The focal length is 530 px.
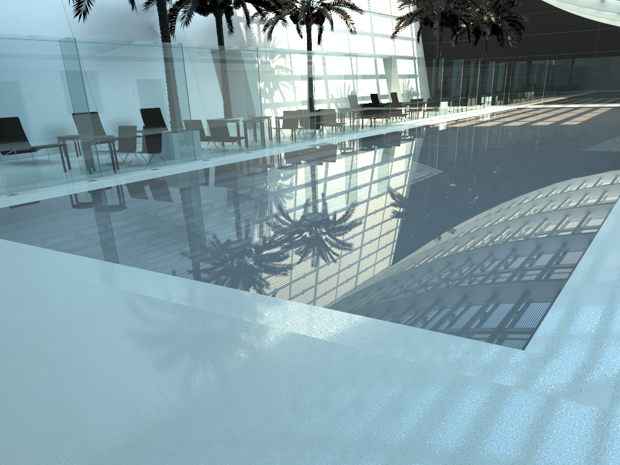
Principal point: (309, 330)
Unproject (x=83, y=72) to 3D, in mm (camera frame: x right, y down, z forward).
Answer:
(-4528, -5174, 10570)

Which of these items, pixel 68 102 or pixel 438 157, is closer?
pixel 68 102

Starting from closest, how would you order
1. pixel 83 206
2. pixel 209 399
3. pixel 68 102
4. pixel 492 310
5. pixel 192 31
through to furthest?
1. pixel 209 399
2. pixel 492 310
3. pixel 83 206
4. pixel 68 102
5. pixel 192 31

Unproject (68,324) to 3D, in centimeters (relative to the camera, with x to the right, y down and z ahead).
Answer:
(-186, -5, 406)

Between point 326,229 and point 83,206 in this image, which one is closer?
point 326,229

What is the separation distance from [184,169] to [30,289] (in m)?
8.15

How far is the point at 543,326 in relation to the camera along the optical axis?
3.83 meters

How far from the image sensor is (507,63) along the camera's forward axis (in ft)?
110

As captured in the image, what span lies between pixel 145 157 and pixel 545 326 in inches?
424

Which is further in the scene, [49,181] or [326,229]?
[49,181]

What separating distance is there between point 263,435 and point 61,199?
837cm

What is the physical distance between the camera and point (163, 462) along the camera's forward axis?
250 centimetres

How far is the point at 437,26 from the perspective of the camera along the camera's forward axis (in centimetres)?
2558

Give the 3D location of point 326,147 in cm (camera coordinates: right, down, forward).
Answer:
(48, -549, 1580)

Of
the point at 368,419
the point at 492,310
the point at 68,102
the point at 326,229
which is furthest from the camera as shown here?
the point at 68,102

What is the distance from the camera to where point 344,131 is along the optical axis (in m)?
19.2

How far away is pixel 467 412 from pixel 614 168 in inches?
386

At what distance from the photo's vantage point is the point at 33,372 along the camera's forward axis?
338cm

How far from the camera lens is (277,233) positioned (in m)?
6.59

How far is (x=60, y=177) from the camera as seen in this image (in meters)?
10.6

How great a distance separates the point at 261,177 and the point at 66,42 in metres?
4.46

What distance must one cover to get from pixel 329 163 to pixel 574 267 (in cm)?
836

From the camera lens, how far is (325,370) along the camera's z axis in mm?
3260
